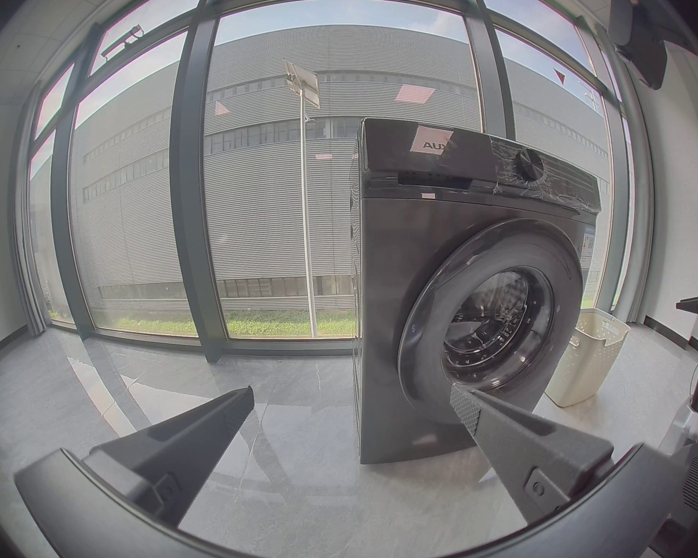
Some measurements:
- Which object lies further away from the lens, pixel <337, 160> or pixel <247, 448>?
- pixel <337, 160>
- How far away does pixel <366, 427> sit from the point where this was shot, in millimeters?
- 431 mm
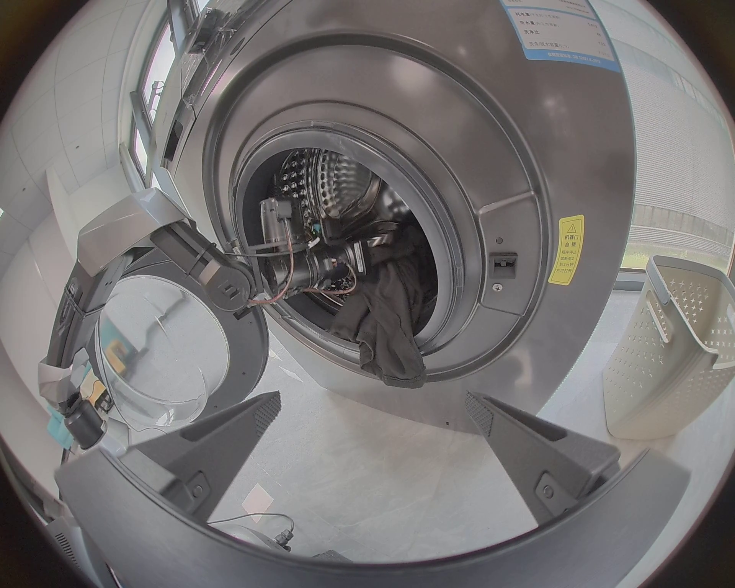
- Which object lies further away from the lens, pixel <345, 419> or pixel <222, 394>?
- pixel <345, 419>
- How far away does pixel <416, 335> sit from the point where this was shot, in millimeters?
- 243 mm
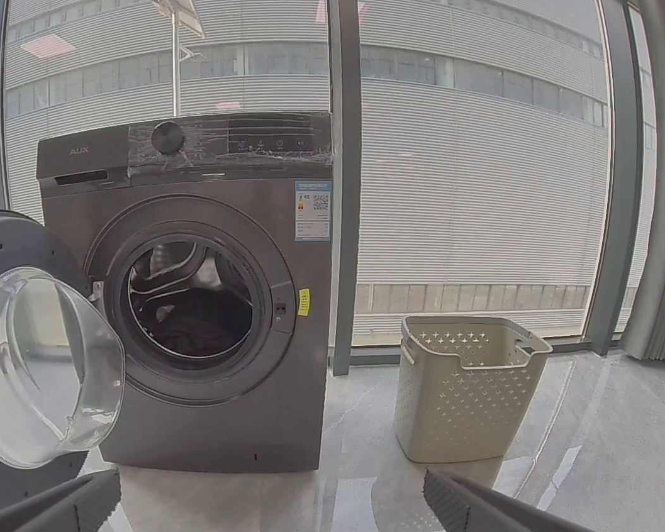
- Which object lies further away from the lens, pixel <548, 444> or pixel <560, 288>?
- pixel <560, 288>
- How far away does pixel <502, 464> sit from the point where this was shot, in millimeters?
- 806 mm
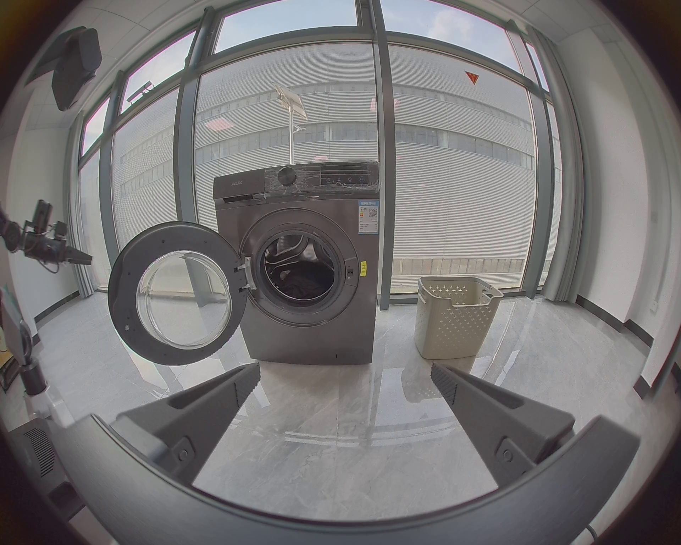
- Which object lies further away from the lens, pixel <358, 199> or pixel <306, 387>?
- pixel <306, 387>
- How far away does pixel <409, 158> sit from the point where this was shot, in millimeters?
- 1018 mm
